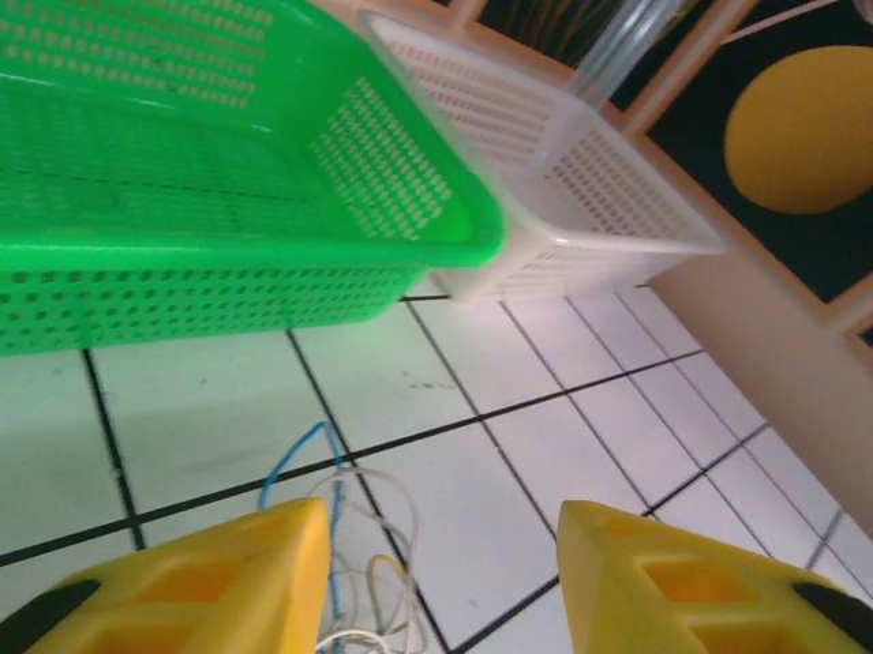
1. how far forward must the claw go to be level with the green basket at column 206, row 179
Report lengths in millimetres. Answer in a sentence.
The forward offset of the green basket at column 206, row 179 from the gripper's fingertips along the approach axis is 282 millimetres.
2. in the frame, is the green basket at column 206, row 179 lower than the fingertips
No.
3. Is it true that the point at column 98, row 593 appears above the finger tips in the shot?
No.
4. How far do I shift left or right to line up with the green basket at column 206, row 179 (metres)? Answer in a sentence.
The side-to-side move that centers the gripper on the green basket at column 206, row 179 is 0.149 metres left.
